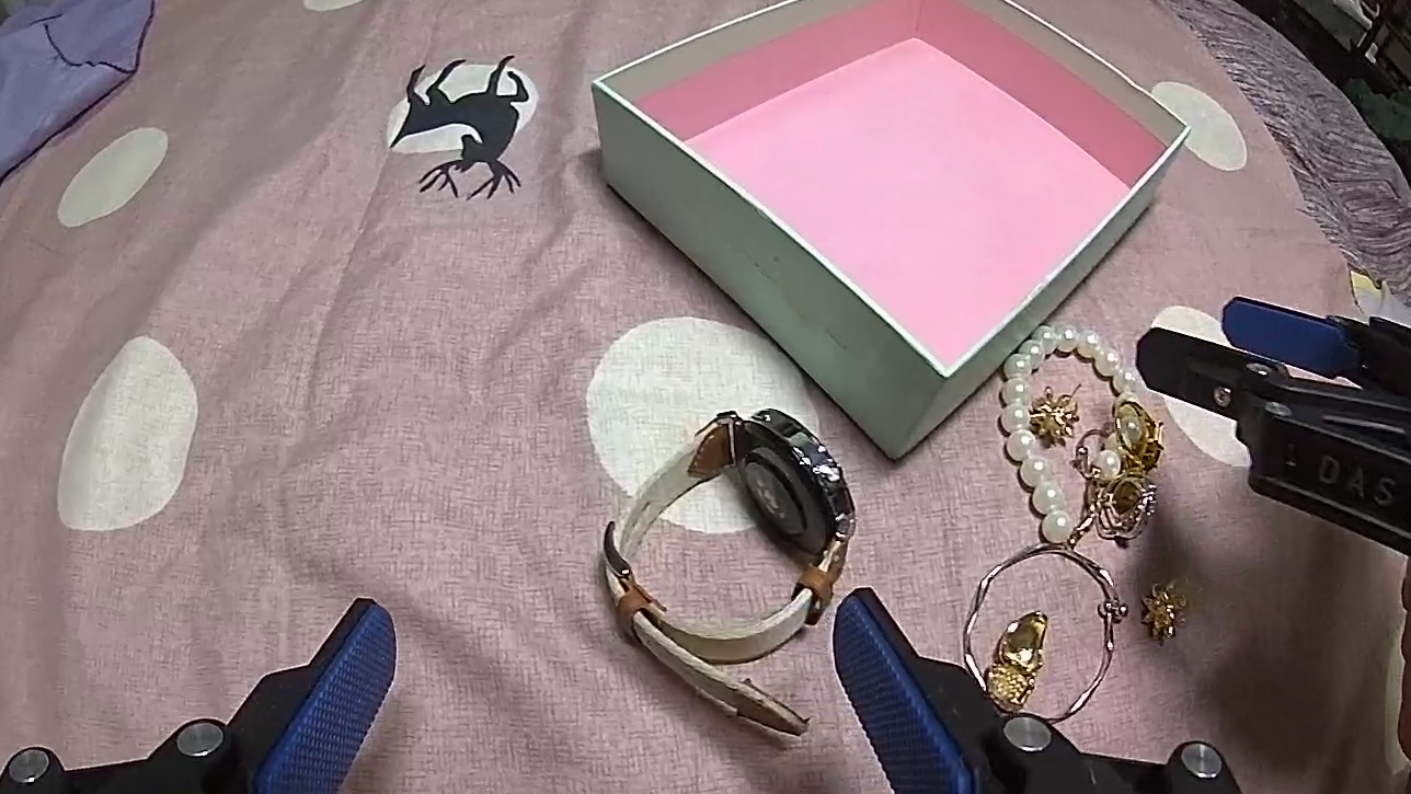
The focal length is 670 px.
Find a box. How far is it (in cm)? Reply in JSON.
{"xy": [892, 160], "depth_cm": 24.1}
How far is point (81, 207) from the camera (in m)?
0.250
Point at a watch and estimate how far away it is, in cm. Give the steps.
Position in the image: (794, 486)
Edges: (692, 686), (755, 414)
Size in the image = √((755 - 692)² + (686 - 414)²) = 279 px
Physical size ≈ 6.6 cm
Depth = focal length × physical size / size in the image = 670 × 6.6 / 279 = 15.8 cm
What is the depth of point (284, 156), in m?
0.251
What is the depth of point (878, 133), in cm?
24.9
